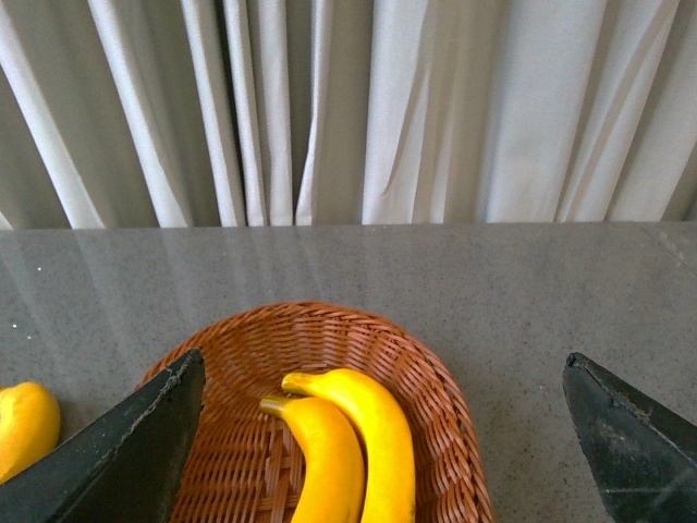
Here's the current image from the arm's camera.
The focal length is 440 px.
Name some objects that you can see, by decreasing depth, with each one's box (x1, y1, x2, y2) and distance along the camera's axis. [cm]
1. white curtain: [0, 0, 697, 229], 59.9 cm
2. yellow banana: [0, 382, 60, 484], 32.6 cm
3. brown wicker basket: [143, 302, 493, 523], 31.5 cm
4. yellow banana: [282, 368, 415, 523], 29.6 cm
5. yellow banana: [260, 396, 365, 523], 25.9 cm

